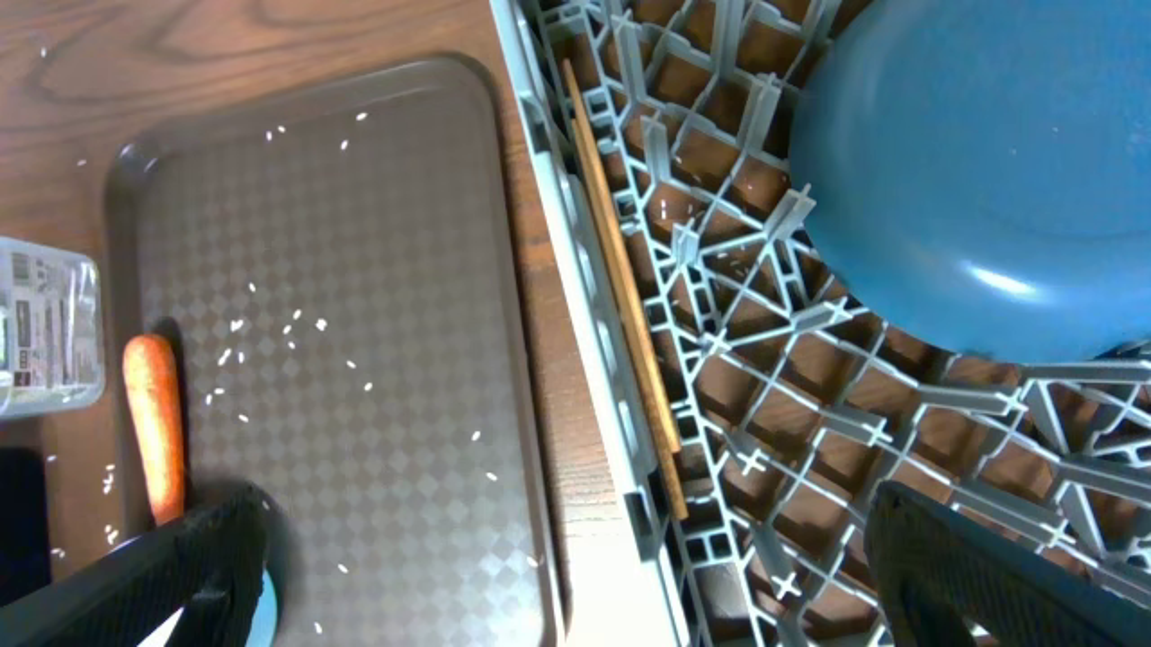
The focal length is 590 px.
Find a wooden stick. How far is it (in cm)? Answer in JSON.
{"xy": [666, 434], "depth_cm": 32.1}
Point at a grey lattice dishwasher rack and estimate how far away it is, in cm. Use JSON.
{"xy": [1056, 419], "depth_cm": 29.5}
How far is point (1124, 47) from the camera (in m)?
0.225
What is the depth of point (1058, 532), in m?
0.279
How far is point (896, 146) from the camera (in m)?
0.245
